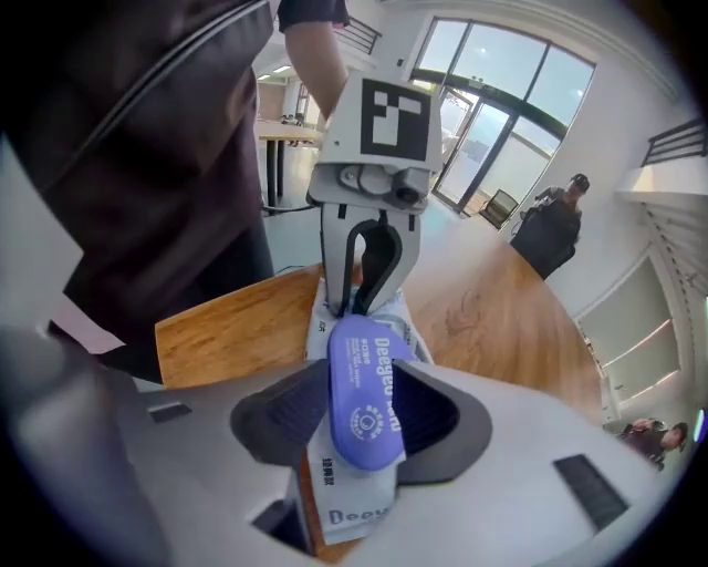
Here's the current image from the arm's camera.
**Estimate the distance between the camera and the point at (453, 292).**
0.256 m

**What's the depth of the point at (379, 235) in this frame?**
0.167 m

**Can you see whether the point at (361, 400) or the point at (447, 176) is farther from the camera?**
the point at (447, 176)

